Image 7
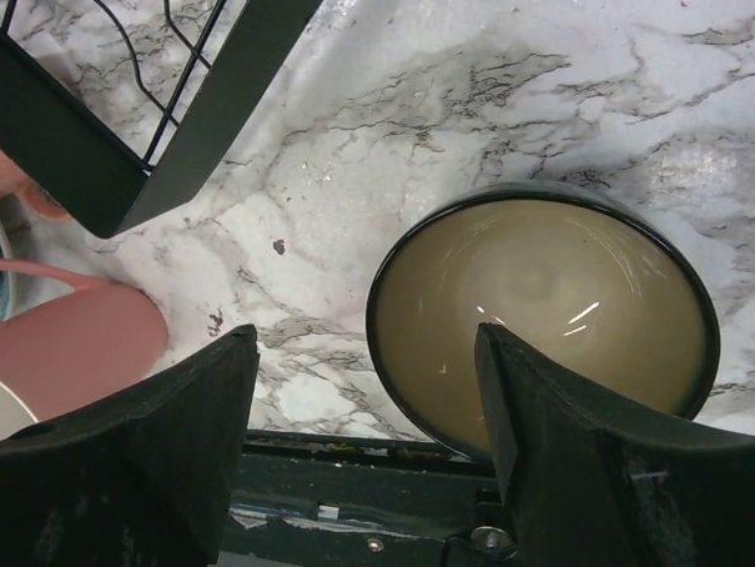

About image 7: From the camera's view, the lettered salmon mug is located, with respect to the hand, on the left.
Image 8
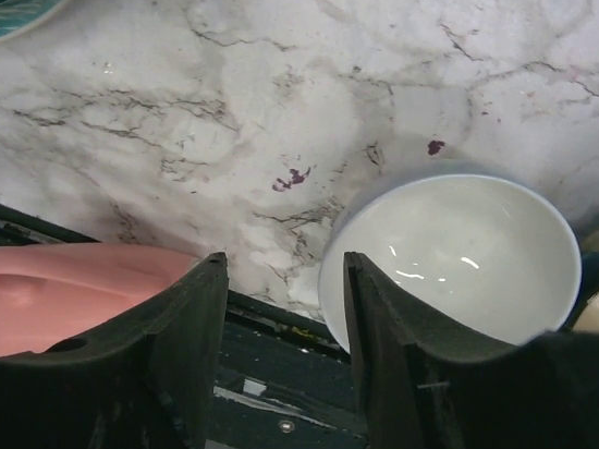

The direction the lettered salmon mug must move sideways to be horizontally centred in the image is right.
